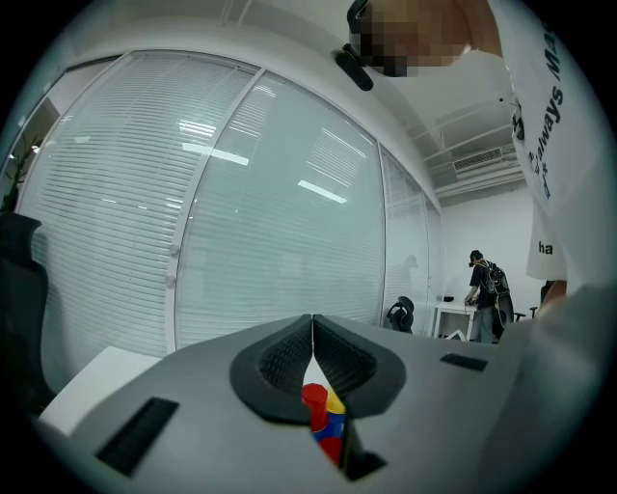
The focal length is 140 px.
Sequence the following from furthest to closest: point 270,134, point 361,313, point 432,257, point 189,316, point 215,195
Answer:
point 432,257, point 361,313, point 270,134, point 215,195, point 189,316

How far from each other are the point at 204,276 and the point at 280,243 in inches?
11.63

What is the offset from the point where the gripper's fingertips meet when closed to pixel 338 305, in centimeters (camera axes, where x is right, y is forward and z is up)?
(13.9, 57.0, -24.9)

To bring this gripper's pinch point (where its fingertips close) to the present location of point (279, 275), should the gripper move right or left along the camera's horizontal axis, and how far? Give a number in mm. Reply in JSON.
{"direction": "left", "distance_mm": 125}

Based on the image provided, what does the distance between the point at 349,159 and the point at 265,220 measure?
684mm

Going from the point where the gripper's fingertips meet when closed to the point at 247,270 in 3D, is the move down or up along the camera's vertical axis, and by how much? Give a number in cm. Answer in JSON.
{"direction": "down", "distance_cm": 4.1}

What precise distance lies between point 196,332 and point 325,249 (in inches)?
23.92

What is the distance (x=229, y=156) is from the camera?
48.2 centimetres

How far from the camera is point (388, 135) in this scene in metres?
1.223

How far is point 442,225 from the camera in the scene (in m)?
2.171

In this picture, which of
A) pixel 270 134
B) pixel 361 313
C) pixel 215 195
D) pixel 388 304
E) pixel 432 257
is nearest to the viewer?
pixel 215 195

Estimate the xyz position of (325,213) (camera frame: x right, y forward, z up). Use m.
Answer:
(0.078, 0.692, 0.149)

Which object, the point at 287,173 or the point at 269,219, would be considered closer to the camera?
the point at 269,219

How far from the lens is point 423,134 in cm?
159.6

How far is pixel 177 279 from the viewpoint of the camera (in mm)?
362

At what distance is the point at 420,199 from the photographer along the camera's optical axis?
1.508 meters

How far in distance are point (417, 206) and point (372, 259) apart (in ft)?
3.753

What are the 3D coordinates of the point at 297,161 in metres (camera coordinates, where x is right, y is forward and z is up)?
(-0.056, 0.641, 0.396)

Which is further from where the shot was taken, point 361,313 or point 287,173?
point 361,313

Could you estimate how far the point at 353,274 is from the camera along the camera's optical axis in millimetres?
746

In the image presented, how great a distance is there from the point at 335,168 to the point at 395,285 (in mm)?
907

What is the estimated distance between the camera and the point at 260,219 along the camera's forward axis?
0.536m

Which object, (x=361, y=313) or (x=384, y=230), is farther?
(x=384, y=230)

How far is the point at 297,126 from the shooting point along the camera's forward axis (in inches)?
25.99

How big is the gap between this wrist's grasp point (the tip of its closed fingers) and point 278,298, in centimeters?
47.5

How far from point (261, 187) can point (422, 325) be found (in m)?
2.082

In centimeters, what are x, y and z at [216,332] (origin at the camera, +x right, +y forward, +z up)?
(-31.9, 40.6, -30.3)
